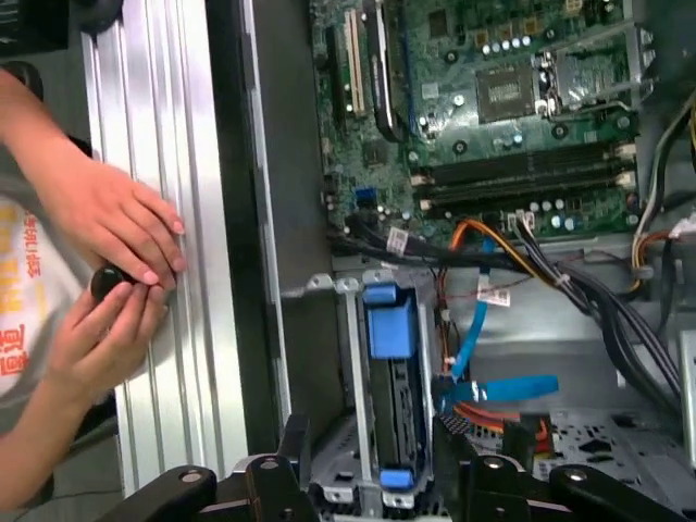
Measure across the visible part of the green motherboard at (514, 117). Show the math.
Real span ≈ 24.9 cm
Opposite edges: (319, 123), (635, 114)
Span in the image = √((635 − 319)² + (123 − 114)²) = 316 px
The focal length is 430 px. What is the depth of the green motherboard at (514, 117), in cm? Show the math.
Depth = focal length × real span ÷ span in the image = 430 × 24.9 ÷ 316 = 33.9 cm
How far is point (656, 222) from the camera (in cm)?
31.4
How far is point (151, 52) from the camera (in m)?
0.469
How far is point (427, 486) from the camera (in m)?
0.241
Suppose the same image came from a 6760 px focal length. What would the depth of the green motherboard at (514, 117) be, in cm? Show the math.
Depth = focal length × real span ÷ span in the image = 6760 × 24.9 ÷ 316 = 532.7 cm
